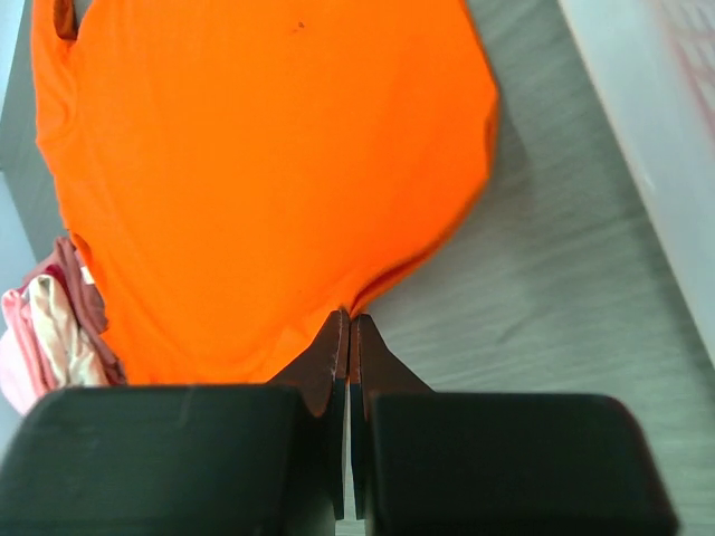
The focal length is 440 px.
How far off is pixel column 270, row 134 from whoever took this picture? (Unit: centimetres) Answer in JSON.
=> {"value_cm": 31.2}
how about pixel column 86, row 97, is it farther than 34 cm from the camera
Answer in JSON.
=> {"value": true}
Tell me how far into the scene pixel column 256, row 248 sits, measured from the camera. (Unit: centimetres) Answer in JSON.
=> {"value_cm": 35.4}
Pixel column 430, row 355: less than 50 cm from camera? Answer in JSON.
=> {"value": true}
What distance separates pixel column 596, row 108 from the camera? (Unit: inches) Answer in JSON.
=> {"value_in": 7.2}
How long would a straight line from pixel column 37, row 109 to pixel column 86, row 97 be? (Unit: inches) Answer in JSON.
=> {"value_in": 5.5}
